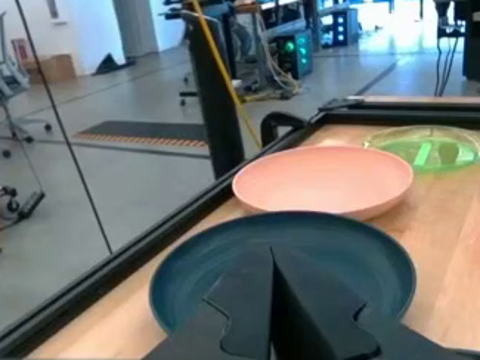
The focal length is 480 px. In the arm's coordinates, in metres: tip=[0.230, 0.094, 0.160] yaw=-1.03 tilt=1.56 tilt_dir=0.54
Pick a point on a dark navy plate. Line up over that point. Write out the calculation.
Dark navy plate: pixel (346, 245)
Spot straight below the gripper: below the picture
Offset right in the picture ≈ 0.074 m
Offset up in the picture ≈ 0.269 m
Picture right, in the arm's axes = (cos(yaw), sin(yaw)) = (cos(-1.03), sin(-1.03)) = (0.515, -0.857)
Picture up, in the arm's axes = (-sin(yaw), cos(yaw)) = (0.857, 0.515)
Move = offset right * picture right + offset up * picture up = 0.074 * (0.515, -0.857) + 0.269 * (0.857, 0.515) = (0.269, 0.075) m
New position = tip + move = (0.230, 0.094) + (0.269, 0.075) = (0.499, 0.169) m
Length of the move = sqrt(0.269^2 + 0.075^2) = 0.279 m
Lined up before moving (within 0.02 m)? 0.279 >= 0.02, so no
